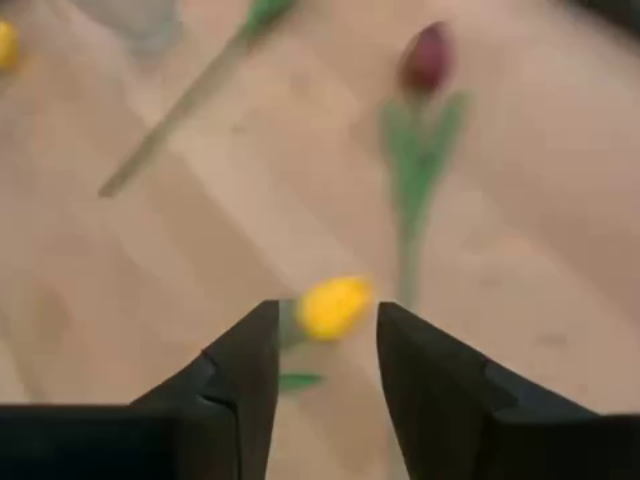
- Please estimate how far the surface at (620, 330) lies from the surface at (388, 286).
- 14.1 cm
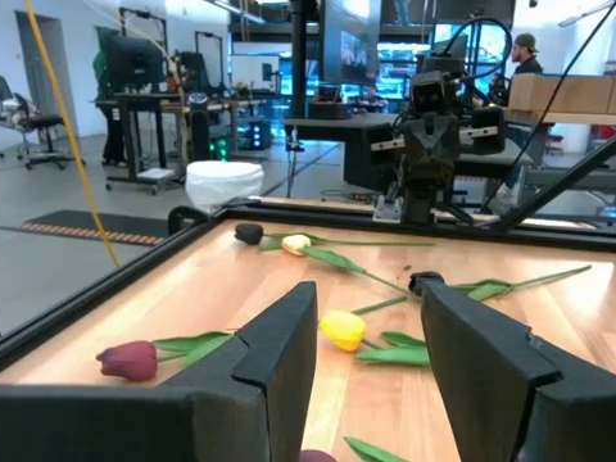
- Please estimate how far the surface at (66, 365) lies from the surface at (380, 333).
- 30.4 cm
